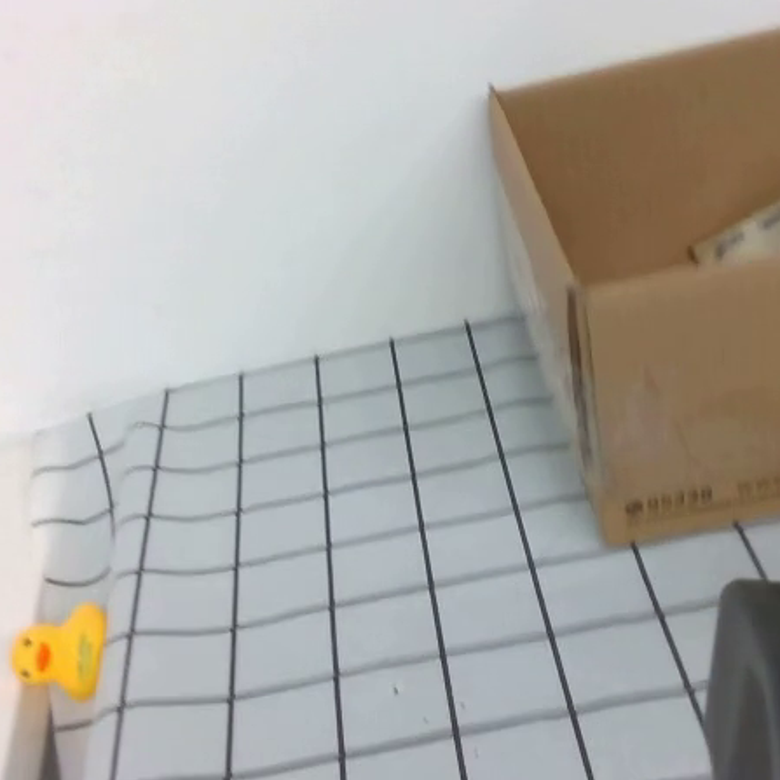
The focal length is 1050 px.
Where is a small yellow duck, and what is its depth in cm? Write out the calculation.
Location: (60, 656)
Edge pixels: (15, 640), (101, 655)
Span in the image = √((101 - 15)² + (655 - 640)²) = 87 px
Actual span ≈ 4.4 cm
Depth = focal length × actual span / span in the image = 1050 × 4.4 / 87 = 53.1 cm
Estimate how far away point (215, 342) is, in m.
0.664
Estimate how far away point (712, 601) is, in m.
0.469
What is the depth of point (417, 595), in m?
0.505
